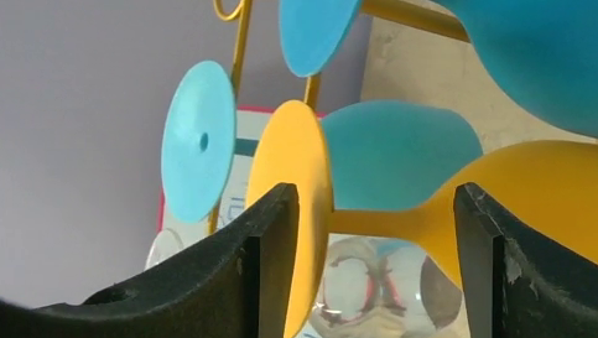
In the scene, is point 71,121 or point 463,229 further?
point 71,121

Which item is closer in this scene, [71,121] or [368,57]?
[71,121]

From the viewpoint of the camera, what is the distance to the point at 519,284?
78mm

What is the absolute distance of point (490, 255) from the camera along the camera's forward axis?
95mm

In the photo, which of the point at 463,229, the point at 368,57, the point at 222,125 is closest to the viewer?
the point at 463,229

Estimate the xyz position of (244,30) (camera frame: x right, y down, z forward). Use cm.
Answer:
(-2.3, -6.2, 24.3)

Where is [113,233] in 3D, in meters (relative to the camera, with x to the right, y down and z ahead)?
(-0.236, 0.082, 0.746)

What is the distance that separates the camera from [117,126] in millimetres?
725

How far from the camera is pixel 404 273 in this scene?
324 millimetres

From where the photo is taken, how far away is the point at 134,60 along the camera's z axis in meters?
0.719

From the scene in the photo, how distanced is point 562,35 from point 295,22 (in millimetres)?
90

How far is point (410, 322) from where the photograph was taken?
0.335 m

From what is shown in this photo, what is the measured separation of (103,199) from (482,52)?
635mm

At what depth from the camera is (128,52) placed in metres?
0.715

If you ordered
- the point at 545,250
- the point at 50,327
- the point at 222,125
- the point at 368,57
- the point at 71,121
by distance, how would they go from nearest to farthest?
1. the point at 50,327
2. the point at 545,250
3. the point at 222,125
4. the point at 71,121
5. the point at 368,57

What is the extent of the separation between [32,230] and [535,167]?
0.662m

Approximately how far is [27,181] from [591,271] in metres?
0.718

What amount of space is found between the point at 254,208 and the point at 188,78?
16.0 cm

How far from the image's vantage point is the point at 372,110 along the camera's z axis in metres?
0.300

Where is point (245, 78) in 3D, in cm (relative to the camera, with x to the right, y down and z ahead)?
(-7.2, -12.8, 77.5)

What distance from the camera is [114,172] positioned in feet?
2.405

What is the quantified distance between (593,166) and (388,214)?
0.085m

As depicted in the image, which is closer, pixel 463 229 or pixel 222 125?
pixel 463 229
